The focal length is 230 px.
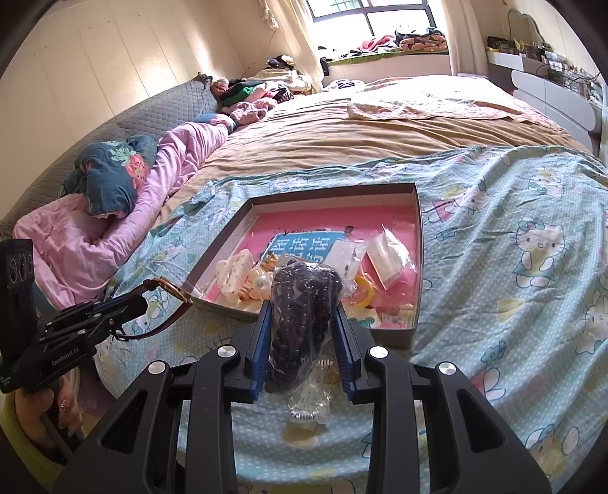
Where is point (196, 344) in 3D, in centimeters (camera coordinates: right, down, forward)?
(-13.9, 12.5, 26.8)

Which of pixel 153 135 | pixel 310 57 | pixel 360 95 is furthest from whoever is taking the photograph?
pixel 310 57

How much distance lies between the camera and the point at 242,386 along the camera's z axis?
0.208 feet

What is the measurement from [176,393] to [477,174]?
46.1 cm

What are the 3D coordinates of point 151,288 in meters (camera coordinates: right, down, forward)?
(-0.129, 0.033, 0.168)

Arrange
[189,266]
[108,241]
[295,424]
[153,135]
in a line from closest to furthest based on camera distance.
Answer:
[295,424], [189,266], [108,241], [153,135]

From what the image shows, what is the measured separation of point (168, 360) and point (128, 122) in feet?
5.544

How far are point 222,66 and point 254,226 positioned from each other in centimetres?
274.7

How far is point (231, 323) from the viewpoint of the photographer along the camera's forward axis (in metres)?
0.280

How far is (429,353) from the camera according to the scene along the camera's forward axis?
0.177m

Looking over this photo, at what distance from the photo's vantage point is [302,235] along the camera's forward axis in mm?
356

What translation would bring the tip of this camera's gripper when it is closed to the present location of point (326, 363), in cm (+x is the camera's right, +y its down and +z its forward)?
(2.1, 6.5, 6.1)

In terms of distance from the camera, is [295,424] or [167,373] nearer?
[167,373]

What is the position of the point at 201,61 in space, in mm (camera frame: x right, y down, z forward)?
(-1085, -2046, 1725)

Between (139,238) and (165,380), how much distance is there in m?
0.711

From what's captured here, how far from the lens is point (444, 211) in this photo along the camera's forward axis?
0.285m

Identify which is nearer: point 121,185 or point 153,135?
point 121,185

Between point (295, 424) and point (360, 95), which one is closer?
point (295, 424)

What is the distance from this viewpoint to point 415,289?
0.219 m

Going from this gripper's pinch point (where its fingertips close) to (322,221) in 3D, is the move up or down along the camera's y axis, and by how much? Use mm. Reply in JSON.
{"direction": "up", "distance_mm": 81}

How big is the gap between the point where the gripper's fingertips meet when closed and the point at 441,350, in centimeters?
14.7

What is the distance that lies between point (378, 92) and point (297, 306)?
1263 millimetres

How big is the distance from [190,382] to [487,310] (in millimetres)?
252

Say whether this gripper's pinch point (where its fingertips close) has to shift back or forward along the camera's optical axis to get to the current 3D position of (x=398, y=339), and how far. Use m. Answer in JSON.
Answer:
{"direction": "forward", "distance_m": 0.050}

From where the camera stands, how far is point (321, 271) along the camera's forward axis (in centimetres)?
11.7

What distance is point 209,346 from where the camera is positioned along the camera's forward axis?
261 millimetres

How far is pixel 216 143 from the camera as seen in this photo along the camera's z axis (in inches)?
43.90
